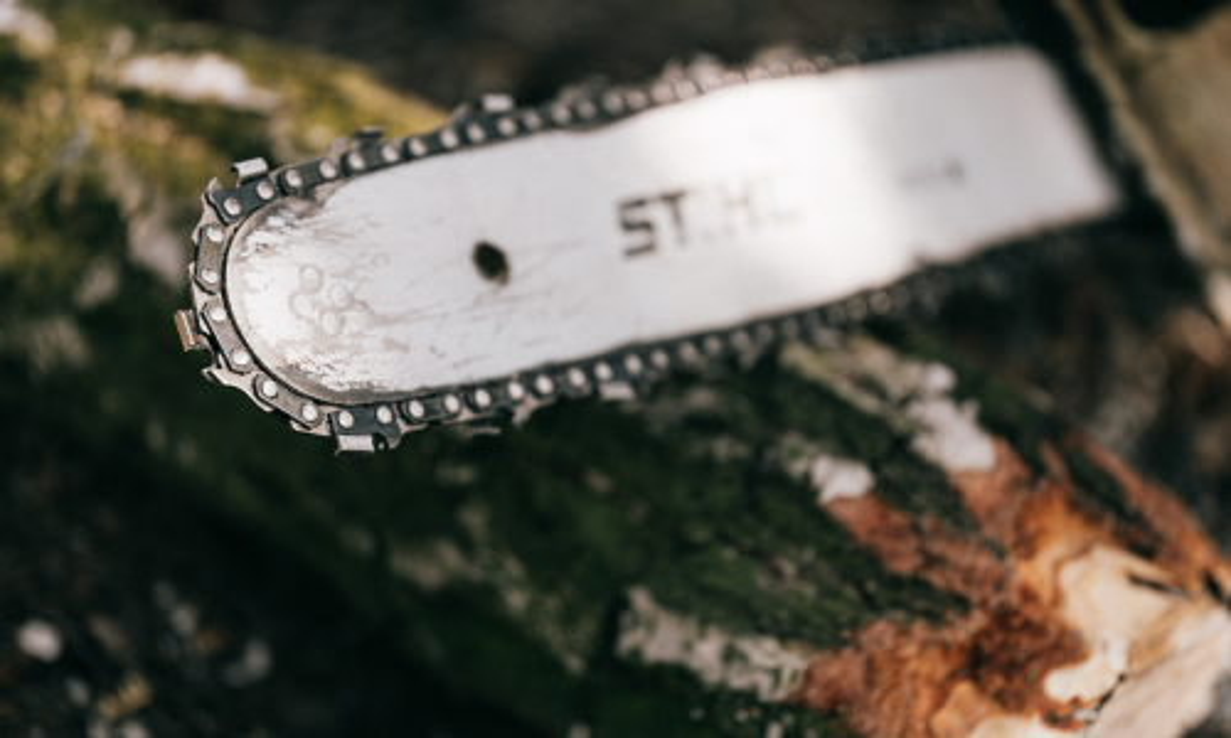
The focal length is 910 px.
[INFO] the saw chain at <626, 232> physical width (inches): 3.4
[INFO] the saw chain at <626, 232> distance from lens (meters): 0.267
